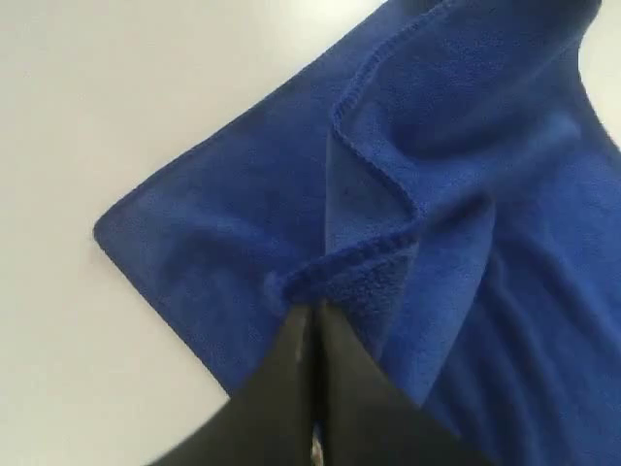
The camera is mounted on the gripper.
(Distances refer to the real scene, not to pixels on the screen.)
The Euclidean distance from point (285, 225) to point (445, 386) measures 12.7 cm.
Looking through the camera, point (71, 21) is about 31.6 cm away.
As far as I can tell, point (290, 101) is 31.2 cm from the camera.
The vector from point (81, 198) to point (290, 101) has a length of 14.1 cm.
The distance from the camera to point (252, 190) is 28.8 cm.
